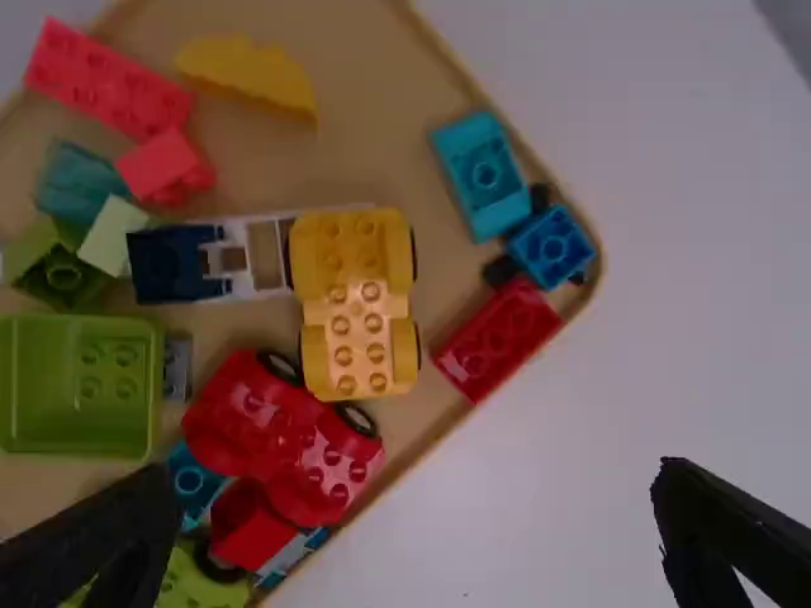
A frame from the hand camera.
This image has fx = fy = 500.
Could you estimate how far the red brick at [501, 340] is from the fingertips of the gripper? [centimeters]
17.1 centimeters
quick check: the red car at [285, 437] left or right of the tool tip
left
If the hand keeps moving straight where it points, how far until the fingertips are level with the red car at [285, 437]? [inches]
4.7 inches
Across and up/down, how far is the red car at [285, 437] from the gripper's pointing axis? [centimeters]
6.5 centimeters to the left, 9.2 centimeters down
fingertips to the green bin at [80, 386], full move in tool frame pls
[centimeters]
15.5 centimeters to the left, 5.9 centimeters down, 11.7 centimeters forward
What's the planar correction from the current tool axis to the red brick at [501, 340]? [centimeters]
4.4 centimeters to the right, 5.6 centimeters down
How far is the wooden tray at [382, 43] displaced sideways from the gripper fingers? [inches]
0.7 inches to the left
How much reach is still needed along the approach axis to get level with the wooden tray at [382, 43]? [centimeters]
21.6 centimeters
